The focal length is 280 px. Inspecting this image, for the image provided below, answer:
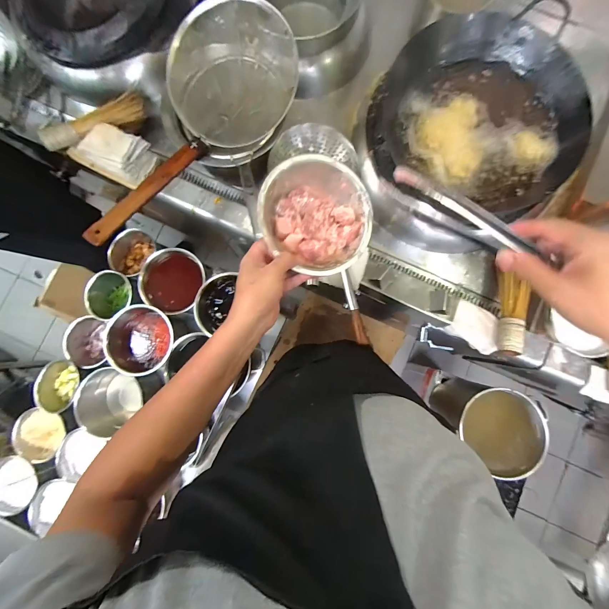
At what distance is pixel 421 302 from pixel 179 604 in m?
0.677

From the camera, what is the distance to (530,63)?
632mm

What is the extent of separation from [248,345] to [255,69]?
661 mm

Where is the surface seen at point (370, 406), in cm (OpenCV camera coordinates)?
(6.6, 10.3, 28.9)

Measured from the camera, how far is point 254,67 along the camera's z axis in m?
0.652

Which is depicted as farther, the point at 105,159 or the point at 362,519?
the point at 105,159

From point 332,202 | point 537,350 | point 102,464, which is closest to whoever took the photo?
point 102,464

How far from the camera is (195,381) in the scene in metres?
0.327

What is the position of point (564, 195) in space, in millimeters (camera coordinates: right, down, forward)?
(707, -297, 774)

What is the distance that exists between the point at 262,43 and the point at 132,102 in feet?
1.293

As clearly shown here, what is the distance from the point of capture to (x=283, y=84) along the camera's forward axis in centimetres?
64.2

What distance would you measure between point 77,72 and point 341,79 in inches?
28.59

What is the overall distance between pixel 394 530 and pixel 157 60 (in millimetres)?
1109

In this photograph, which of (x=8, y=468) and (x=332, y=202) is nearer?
(x=332, y=202)

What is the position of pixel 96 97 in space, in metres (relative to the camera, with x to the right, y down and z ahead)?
(-0.606, -0.602, 0.829)

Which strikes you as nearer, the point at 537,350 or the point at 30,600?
the point at 30,600

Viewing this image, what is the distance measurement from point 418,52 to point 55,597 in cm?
90.5

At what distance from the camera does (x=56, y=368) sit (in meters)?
0.687

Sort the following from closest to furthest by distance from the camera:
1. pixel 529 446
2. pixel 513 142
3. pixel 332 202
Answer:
1. pixel 332 202
2. pixel 513 142
3. pixel 529 446

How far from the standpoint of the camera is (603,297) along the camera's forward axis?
23.0cm

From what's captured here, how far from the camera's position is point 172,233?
1.561 m

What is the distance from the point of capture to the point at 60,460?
640 mm

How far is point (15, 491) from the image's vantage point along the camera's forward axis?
2.037ft
